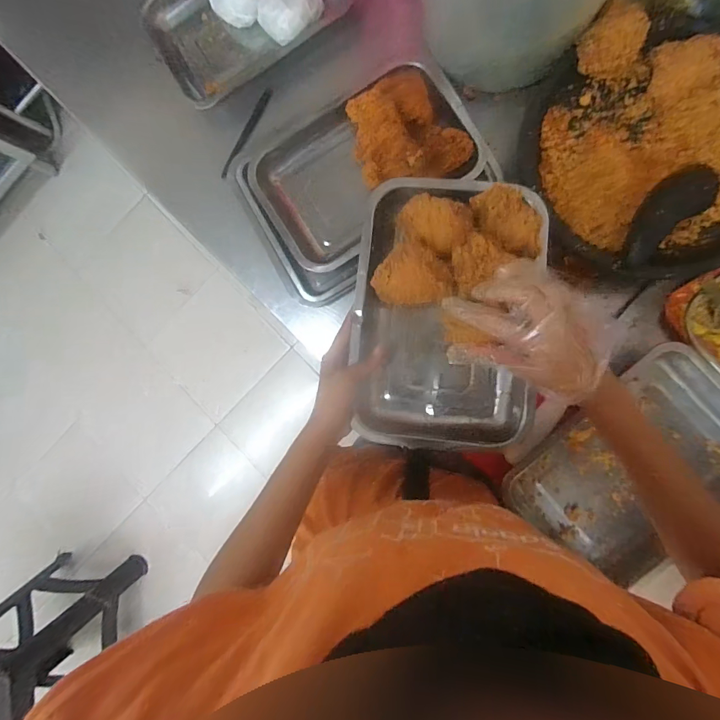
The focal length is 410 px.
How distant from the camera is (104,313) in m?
1.88

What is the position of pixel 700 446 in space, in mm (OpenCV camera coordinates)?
(456, 113, 528)

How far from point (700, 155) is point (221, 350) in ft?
4.54

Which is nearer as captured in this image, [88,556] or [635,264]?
[635,264]

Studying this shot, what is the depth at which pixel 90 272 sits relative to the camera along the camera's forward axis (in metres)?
1.76

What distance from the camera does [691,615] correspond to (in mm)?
273

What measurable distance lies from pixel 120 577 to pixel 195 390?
0.66 m

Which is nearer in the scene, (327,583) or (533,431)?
(327,583)

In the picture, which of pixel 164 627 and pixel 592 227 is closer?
pixel 164 627

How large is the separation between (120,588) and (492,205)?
169.4 centimetres

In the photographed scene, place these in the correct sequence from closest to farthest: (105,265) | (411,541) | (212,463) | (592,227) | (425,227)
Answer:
(411,541), (425,227), (592,227), (212,463), (105,265)

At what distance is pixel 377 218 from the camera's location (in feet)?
1.55

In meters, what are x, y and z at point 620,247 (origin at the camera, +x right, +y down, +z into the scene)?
(0.336, -0.146, 0.493)

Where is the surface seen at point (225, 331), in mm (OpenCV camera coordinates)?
(-469, -108, 1461)

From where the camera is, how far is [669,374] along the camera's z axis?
20.35 inches

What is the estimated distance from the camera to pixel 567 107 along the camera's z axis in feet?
1.64

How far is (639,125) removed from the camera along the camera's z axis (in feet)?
1.65

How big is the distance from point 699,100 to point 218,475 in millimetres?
1630

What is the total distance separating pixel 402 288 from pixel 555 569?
29.0 cm

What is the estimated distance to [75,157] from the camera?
153.7 cm

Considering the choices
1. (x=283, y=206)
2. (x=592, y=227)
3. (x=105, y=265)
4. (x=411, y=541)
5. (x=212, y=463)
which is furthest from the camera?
(x=105, y=265)

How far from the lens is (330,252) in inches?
23.75

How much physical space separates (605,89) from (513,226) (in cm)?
27.3
